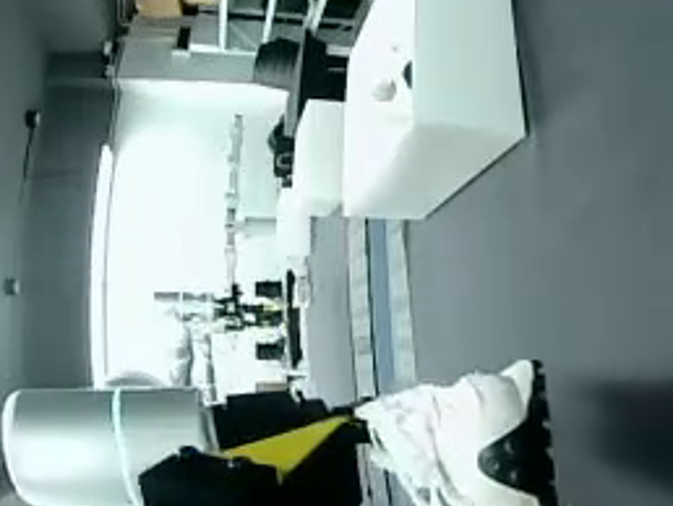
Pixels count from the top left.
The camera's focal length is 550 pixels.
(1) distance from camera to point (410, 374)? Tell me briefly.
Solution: Measured from the camera, point (410, 374) is 104.4 cm away.
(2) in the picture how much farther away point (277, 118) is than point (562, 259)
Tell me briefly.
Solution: Seen from the camera, point (277, 118) lies further off than point (562, 259) by about 460.8 cm.
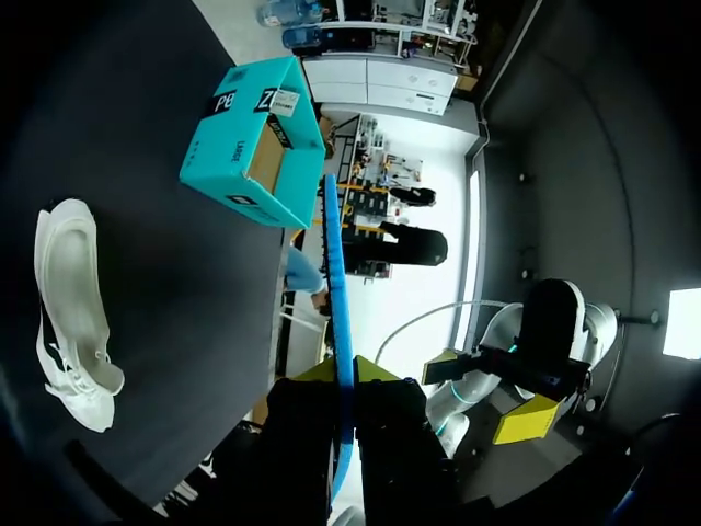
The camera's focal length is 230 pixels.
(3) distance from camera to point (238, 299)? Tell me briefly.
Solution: Measured from the camera, point (238, 299) is 60.0 cm away.
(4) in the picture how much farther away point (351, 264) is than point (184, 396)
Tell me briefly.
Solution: Seen from the camera, point (351, 264) lies further off than point (184, 396) by about 241.9 cm.
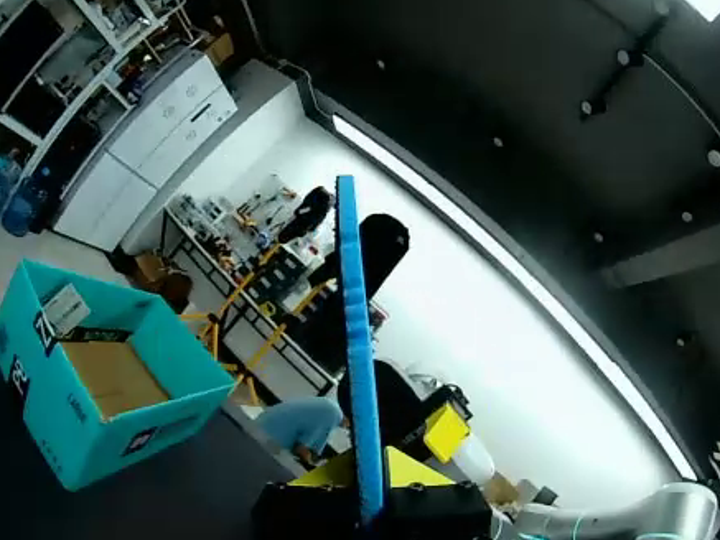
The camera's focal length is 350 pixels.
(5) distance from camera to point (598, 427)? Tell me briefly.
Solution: Measured from the camera, point (598, 427) is 275.6 cm away.
